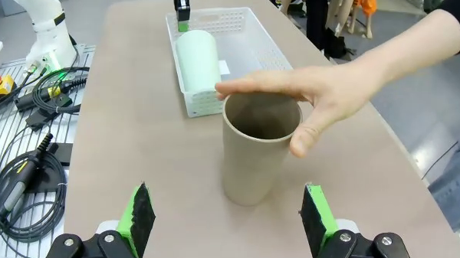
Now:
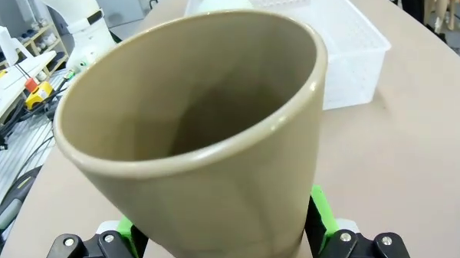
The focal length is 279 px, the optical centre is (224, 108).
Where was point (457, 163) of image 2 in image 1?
[332, 137]
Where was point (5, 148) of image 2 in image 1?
out of view
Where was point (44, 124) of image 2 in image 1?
[12, 115]
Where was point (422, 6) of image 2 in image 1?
[325, 14]
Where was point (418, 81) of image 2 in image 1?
hidden
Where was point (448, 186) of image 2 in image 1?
[327, 147]
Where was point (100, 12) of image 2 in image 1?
[63, 14]
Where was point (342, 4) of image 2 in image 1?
[270, 44]
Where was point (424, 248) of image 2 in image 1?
[317, 173]
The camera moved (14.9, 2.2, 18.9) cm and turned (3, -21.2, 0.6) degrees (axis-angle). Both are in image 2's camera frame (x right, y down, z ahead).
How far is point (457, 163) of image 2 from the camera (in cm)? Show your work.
In image 1: (332, 137)
Lens distortion: too large to triangulate
Estimated depth ≈ 18.4 cm
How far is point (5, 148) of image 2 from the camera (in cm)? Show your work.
In image 1: out of view, so can't triangulate
Estimated depth ≈ 50.2 cm
